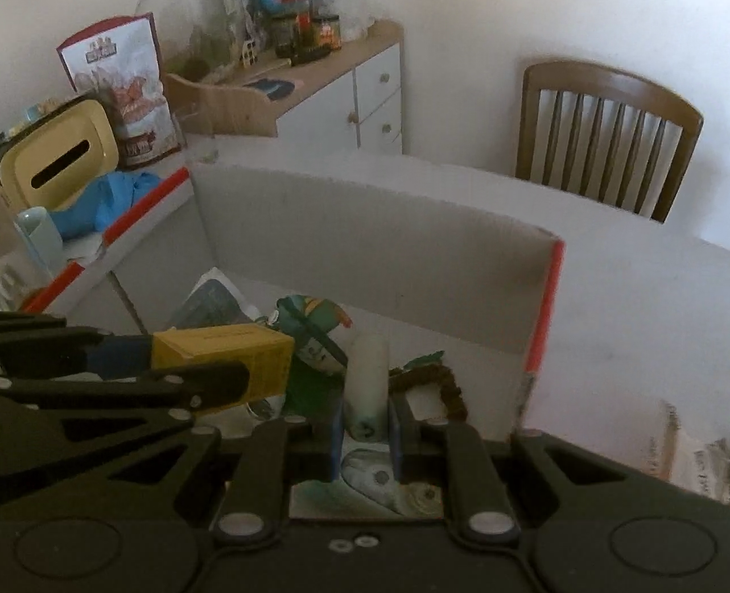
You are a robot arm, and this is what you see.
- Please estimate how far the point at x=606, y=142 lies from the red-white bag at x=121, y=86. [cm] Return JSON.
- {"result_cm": 101.7}
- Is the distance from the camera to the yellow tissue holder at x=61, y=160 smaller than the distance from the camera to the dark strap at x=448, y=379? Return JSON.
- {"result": false}
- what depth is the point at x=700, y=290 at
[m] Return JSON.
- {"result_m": 0.320}
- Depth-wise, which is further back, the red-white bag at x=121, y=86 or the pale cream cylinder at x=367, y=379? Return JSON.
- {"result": "red-white bag"}
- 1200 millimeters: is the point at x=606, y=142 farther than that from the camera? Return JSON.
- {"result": false}
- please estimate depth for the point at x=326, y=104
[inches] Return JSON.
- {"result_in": 27.8}
